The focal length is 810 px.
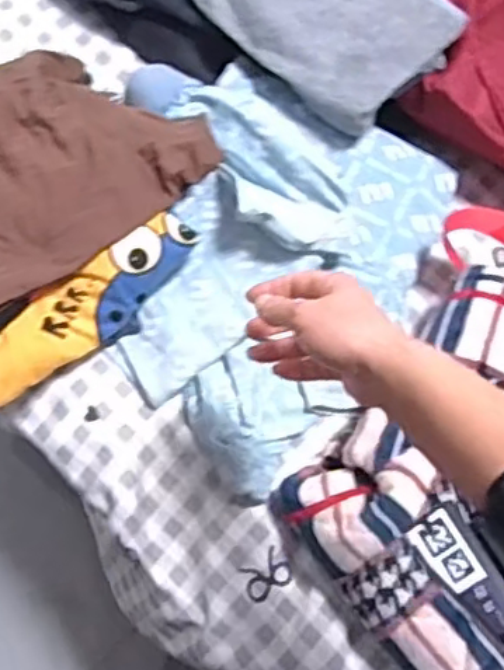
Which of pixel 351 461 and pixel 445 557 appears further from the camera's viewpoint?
pixel 351 461

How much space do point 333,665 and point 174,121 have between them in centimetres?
50.0

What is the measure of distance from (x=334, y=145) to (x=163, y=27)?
8.61 inches

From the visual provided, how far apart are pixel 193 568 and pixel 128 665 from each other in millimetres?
466

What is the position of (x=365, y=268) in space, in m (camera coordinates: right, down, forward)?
(0.106, -0.063, 0.776)

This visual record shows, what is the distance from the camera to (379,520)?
2.105ft

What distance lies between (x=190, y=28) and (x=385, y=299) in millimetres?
339

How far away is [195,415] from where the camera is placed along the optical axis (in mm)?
743

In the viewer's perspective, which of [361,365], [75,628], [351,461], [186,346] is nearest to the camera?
[361,365]

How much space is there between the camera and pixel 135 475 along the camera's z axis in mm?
733

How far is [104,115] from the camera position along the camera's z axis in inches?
28.60

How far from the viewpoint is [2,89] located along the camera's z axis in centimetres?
73.6

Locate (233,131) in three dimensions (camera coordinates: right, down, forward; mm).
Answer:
(-17, -187, 736)

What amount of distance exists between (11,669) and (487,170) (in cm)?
87.2

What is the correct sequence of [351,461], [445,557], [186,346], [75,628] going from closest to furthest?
[445,557]
[351,461]
[186,346]
[75,628]

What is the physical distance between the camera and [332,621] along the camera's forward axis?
0.709 meters

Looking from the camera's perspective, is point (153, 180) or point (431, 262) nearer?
point (153, 180)

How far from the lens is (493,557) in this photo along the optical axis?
39.2 cm

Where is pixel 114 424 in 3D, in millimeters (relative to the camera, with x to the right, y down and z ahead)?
(-127, 82, 741)

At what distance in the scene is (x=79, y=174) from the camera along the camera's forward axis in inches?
27.91

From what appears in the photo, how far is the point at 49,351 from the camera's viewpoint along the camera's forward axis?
705 mm

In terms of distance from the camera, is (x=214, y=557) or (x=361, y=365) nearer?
(x=361, y=365)

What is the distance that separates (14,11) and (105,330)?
38.2 centimetres
